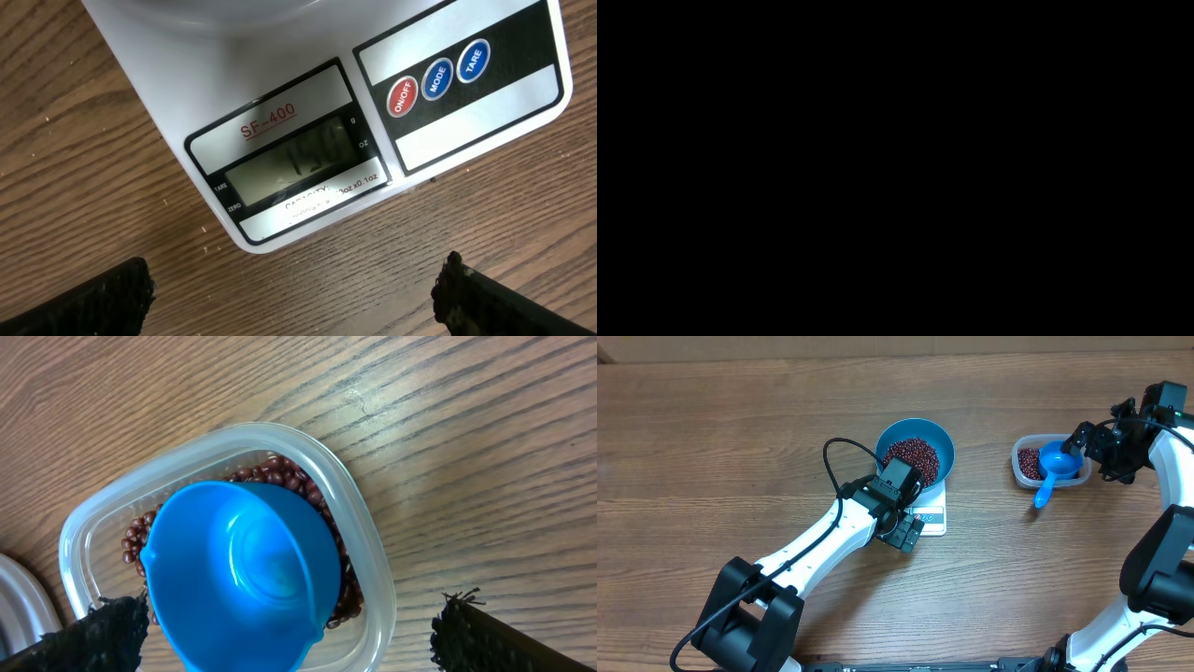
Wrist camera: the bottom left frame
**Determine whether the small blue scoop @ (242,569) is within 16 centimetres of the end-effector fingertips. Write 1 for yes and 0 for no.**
1

